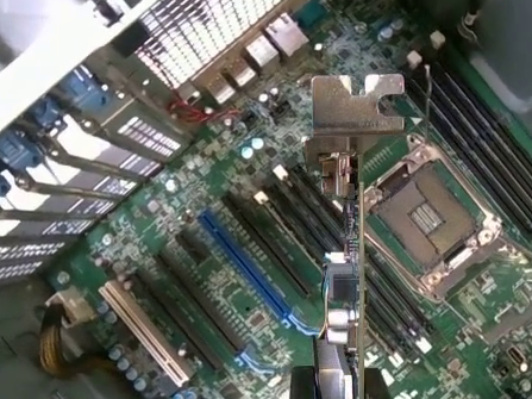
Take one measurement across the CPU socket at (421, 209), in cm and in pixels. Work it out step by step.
True span ≈ 8.2 cm
Opposite edges: (387, 173), (471, 262)
Span in the image = √((471 − 387)² + (262 − 173)²) = 122 px
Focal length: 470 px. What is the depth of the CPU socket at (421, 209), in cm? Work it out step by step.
Depth = focal length × true span / span in the image = 470 × 8.2 / 122 = 31.6 cm
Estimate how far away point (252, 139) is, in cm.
32.0
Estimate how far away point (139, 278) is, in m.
0.318
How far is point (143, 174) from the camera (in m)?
0.311
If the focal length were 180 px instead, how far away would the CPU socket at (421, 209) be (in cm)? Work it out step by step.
Depth = focal length × true span / span in the image = 180 × 8.2 / 122 = 12.1 cm
